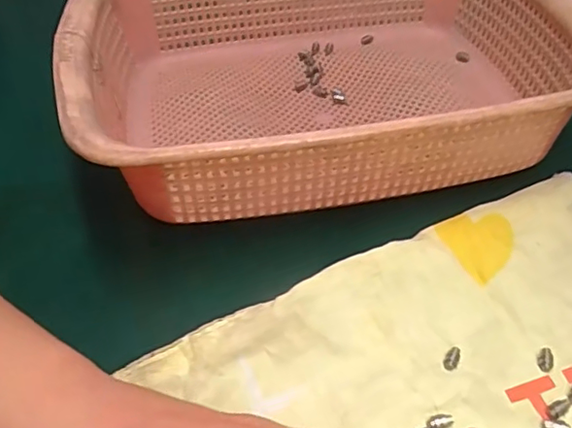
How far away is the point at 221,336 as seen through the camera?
260 millimetres

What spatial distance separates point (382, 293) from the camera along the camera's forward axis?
0.271 meters

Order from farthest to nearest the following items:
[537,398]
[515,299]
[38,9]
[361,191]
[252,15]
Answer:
[38,9], [252,15], [361,191], [515,299], [537,398]

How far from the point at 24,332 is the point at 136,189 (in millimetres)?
90

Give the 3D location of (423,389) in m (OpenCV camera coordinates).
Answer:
(0.059, 0.075, 0.246)

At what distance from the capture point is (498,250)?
295 mm

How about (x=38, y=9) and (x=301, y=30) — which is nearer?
(x=301, y=30)

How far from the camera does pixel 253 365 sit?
0.836 feet

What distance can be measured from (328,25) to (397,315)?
25.3 centimetres

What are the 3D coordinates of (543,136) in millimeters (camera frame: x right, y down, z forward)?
(137, -41, 300)

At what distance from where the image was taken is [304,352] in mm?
259

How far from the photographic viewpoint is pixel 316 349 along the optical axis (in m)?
0.259

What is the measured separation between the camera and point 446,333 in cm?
26.4

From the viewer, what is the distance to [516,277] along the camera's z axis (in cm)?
28.3

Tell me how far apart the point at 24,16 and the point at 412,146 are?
76.3 centimetres

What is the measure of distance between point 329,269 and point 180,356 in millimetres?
80

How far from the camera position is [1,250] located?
0.334 m

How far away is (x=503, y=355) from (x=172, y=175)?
0.565 ft

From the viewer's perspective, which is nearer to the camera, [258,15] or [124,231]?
[124,231]

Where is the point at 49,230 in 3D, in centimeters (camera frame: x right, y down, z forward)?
(-13.6, 0.9, 33.0)

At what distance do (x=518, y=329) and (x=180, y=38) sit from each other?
0.301 meters

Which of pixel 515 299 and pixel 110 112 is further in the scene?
pixel 110 112

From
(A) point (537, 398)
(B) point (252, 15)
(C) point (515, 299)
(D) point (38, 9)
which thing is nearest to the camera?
(A) point (537, 398)
